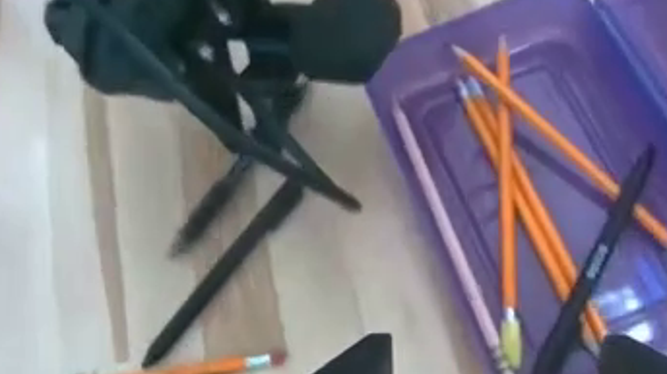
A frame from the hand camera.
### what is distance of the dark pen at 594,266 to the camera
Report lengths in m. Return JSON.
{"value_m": 0.315}

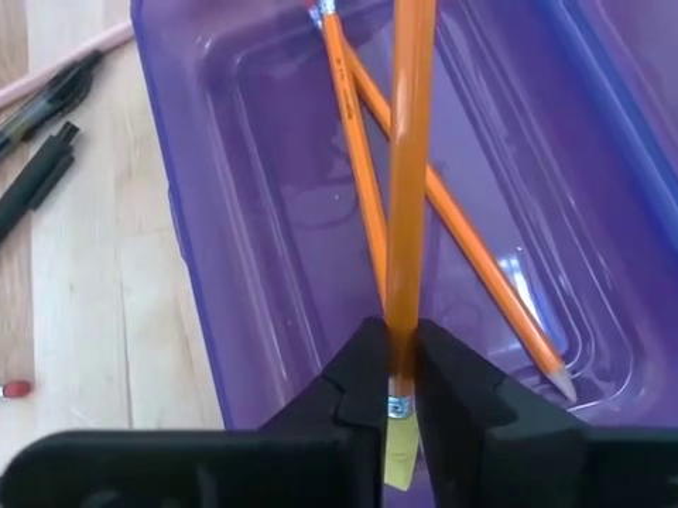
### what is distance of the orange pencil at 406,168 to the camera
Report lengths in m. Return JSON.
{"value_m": 0.088}

